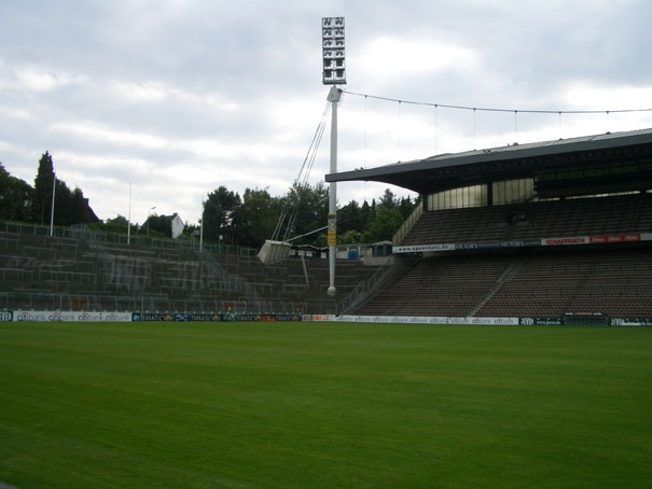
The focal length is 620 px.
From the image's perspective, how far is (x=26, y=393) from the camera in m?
11.7

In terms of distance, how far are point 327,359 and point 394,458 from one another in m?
12.2

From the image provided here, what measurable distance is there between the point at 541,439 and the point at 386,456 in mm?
2382

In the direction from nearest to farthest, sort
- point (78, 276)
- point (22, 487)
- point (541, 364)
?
point (22, 487), point (541, 364), point (78, 276)

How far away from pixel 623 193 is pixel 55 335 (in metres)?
56.0

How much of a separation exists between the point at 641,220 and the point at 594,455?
56.4 meters

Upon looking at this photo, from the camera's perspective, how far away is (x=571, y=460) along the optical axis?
7445 mm

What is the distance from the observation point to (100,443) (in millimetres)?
8164

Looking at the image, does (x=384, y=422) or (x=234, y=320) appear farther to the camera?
(x=234, y=320)

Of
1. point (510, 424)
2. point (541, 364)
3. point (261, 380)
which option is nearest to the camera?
point (510, 424)

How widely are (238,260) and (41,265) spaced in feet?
73.5

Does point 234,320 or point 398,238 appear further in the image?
point 398,238

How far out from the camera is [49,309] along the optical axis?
46.9m

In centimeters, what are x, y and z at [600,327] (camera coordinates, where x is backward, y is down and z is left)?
(-4447, 603, -1983)

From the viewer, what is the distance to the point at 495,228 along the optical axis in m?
66.2

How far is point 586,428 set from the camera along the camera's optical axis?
362 inches

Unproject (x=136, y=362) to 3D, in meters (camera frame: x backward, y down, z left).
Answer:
(-17.45, 3.34, 5.37)

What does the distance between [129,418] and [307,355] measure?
11.5m

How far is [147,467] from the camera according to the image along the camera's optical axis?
7082 mm

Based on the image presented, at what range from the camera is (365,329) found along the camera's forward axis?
44.2m

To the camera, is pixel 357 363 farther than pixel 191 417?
Yes

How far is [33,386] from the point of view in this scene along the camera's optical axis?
41.2ft

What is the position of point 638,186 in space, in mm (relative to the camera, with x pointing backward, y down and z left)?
(-61844, -5786, -31365)
